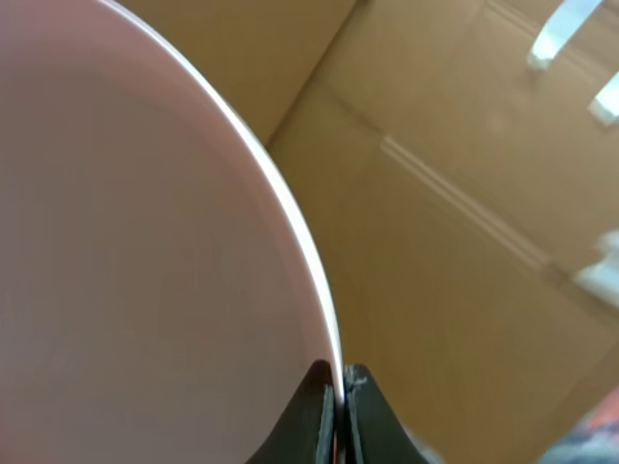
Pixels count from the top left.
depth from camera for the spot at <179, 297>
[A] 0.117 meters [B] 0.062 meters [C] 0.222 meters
[A] 0.117 meters
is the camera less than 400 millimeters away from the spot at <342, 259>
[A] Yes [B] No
[B] No
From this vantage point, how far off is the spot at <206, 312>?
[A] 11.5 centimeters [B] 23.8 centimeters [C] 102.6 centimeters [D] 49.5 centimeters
[A] 11.5 centimeters
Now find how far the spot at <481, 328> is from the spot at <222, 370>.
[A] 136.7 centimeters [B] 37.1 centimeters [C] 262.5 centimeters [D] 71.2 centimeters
[D] 71.2 centimeters
